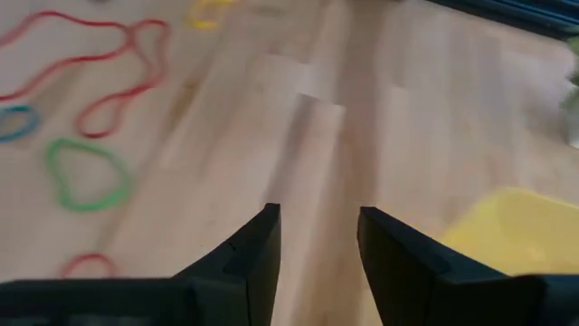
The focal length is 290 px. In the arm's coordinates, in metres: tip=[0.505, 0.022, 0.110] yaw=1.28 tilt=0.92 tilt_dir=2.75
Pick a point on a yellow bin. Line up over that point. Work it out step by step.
Yellow bin: at (516, 234)
Going straight down, the gripper lands at: (290, 273)
Offset right in the image ≈ 0.163 m
Offset up in the image ≈ 0.027 m
Image right, in the arm's axes = (cos(yaw), sin(yaw)) = (cos(1.28), sin(1.28)) = (0.287, 0.958)
Image up, in the arm's axes = (-sin(yaw), cos(yaw)) = (-0.958, 0.287)
Move = offset right * image right + offset up * image up = 0.163 * (0.287, 0.958) + 0.027 * (-0.958, 0.287) = (0.021, 0.164) m
New position = tip + move = (0.505, 0.022) + (0.021, 0.164) = (0.526, 0.186) m
Length of the move = sqrt(0.021^2 + 0.164^2) = 0.165 m
Lined up before the move (within 0.02 m)? 0.165 >= 0.02, so no
